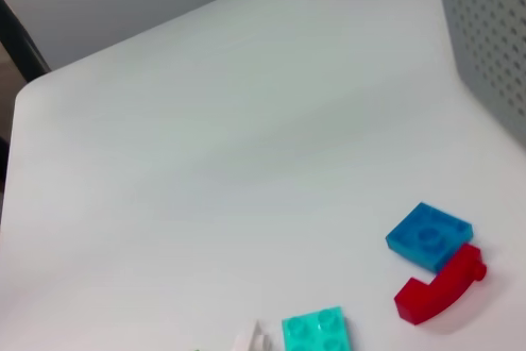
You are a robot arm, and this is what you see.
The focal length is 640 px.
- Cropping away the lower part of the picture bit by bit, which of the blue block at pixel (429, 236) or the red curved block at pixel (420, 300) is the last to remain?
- the blue block
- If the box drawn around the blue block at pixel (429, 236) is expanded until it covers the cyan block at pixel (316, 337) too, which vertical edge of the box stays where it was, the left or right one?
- right
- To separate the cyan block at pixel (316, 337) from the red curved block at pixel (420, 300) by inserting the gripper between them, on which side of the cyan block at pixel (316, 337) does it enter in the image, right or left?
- right
